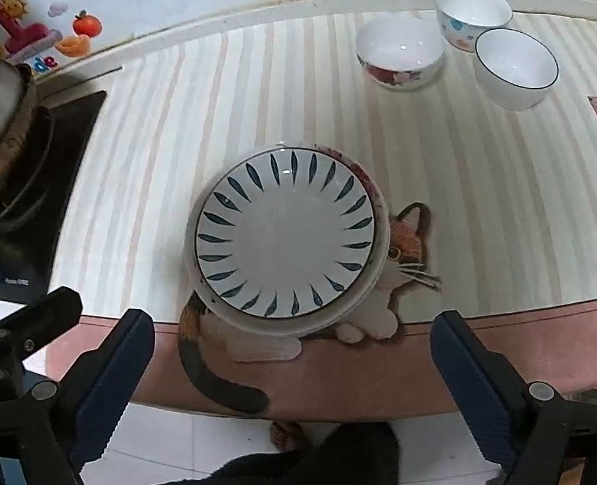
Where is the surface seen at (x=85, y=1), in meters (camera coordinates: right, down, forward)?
(-0.360, -0.400, 0.449)

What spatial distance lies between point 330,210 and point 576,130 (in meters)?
0.347

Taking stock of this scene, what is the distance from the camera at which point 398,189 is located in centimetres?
38.7

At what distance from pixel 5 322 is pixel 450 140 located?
43.4cm

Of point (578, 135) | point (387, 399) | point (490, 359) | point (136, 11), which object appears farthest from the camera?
point (136, 11)

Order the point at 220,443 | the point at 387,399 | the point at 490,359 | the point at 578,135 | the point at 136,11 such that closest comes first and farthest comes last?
the point at 490,359 < the point at 387,399 < the point at 578,135 < the point at 136,11 < the point at 220,443

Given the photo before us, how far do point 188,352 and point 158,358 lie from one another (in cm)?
3.9

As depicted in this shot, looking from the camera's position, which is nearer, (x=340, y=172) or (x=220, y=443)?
(x=340, y=172)

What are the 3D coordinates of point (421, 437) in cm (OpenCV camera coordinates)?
(36.3, 58.2, 94.4)

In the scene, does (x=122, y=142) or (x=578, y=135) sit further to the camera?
(x=122, y=142)

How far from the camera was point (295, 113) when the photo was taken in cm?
45.0

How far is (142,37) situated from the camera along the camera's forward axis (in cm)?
54.4

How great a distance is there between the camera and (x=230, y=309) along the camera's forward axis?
0.339m

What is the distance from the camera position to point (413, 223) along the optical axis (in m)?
0.371

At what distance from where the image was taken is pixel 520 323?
1.031 ft

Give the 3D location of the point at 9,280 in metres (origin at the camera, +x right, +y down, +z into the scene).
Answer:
(-0.465, 0.072, 0.463)

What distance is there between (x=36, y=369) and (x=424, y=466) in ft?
3.342

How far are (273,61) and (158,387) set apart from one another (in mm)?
460

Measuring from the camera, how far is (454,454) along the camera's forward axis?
0.903 m

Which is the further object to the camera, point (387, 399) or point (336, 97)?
point (336, 97)

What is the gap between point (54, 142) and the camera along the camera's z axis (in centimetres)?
54.8

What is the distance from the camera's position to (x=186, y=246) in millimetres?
364

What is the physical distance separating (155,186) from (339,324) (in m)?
0.294
